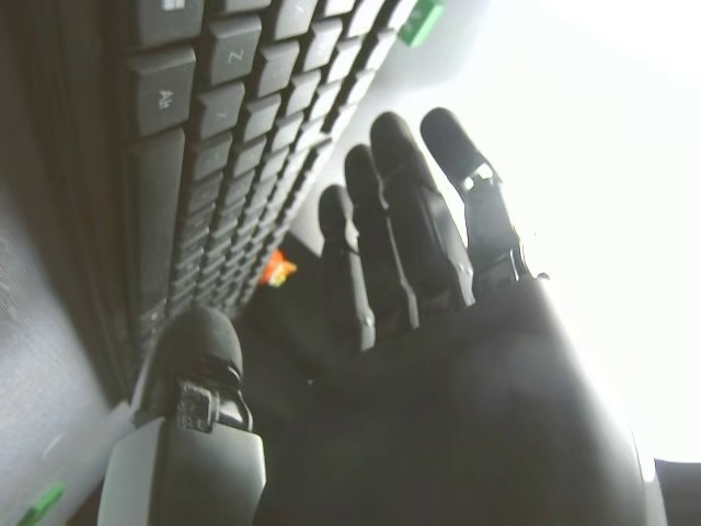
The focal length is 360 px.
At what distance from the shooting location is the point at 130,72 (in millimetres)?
71

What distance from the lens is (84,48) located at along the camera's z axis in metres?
0.064

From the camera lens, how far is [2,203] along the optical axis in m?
0.088

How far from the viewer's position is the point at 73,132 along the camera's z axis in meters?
0.076

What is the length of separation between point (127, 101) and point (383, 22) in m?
0.107

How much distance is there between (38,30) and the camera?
0.060 metres

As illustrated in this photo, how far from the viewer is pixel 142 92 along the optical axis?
76 mm

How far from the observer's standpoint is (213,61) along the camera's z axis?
0.279 ft

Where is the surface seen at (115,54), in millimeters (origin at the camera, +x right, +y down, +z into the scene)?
(-50, -43, 68)

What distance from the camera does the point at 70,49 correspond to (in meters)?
0.062

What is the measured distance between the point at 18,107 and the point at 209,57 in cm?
4.1

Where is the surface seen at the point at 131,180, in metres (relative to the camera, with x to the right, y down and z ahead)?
(-0.066, -0.027, 0.097)

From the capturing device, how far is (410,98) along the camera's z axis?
15.54 inches

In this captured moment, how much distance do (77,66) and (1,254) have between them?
69mm

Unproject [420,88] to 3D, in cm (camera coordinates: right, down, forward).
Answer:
(4.8, -20.5, 38.6)
